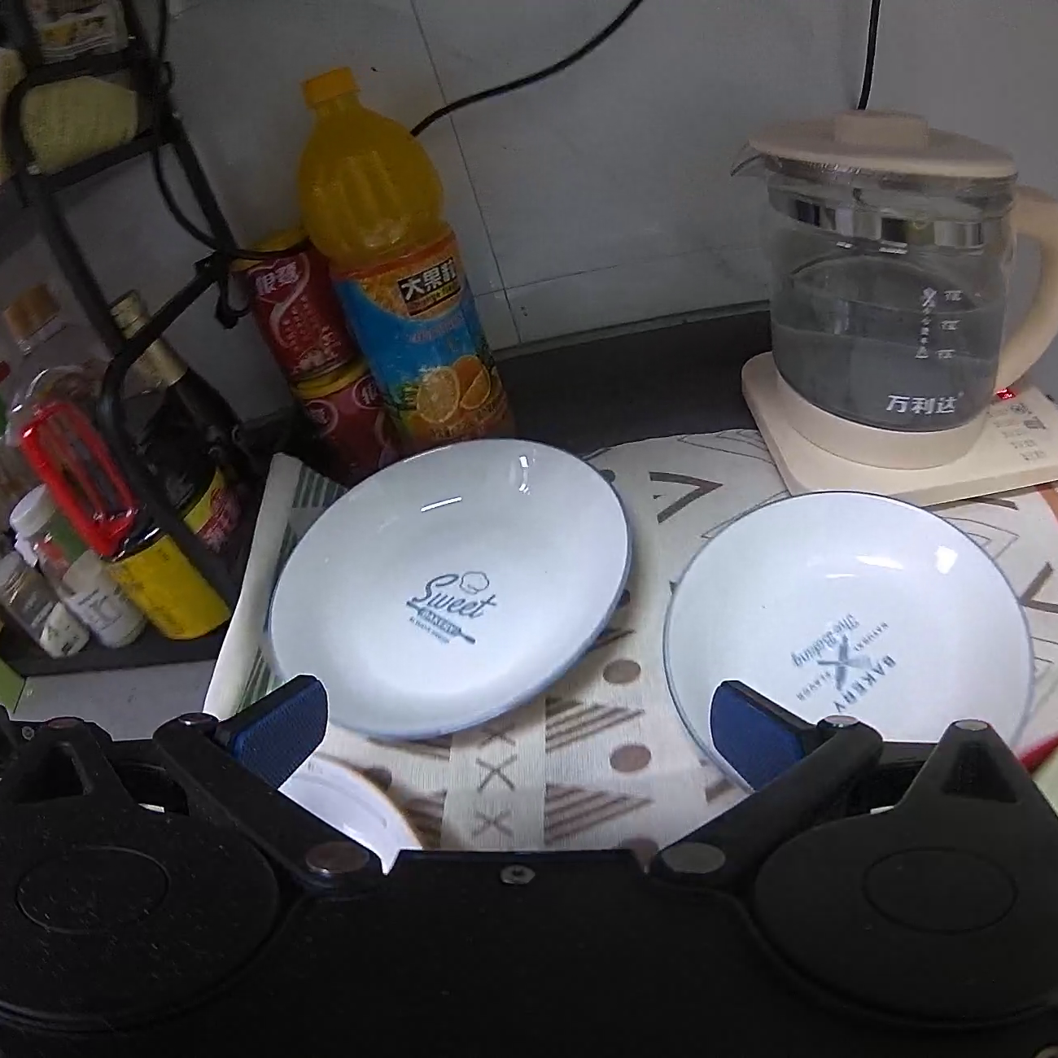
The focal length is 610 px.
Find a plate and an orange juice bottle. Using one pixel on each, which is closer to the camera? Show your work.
Plate: at (452, 585), depth ≈ 35.6 cm
Orange juice bottle: at (366, 181), depth ≈ 28.6 cm
Depths: 28.6 < 35.6
Answer: orange juice bottle
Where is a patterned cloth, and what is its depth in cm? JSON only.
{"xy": [596, 766], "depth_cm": 25.8}
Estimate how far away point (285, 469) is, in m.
0.378
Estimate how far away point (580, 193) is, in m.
0.372
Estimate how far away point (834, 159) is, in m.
0.203
